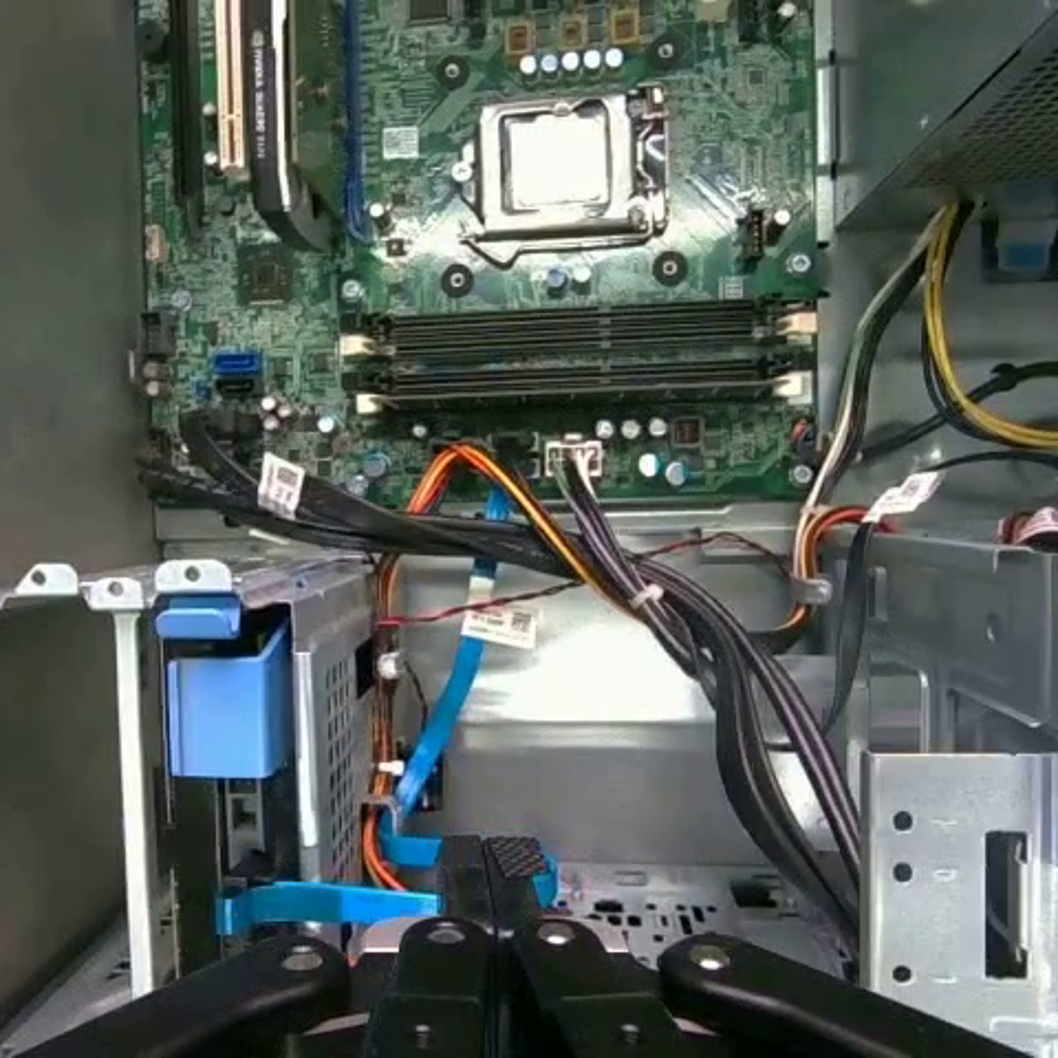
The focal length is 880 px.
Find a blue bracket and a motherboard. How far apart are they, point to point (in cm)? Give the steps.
Blue bracket: pixel (285, 902), depth: about 18.6 cm
Motherboard: pixel (514, 225), depth: about 31.0 cm
Gap across the image: about 19.9 cm
Depth gap = 31.0 - 18.6 = 12.4 cm
Total distance = sqrt(gap across the image^2 + depth gap^2) = sqrt(19.9^2 + 12.4^2) = 23.4 cm
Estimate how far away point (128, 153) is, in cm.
32.6
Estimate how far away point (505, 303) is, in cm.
31.5
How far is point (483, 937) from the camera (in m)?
0.115
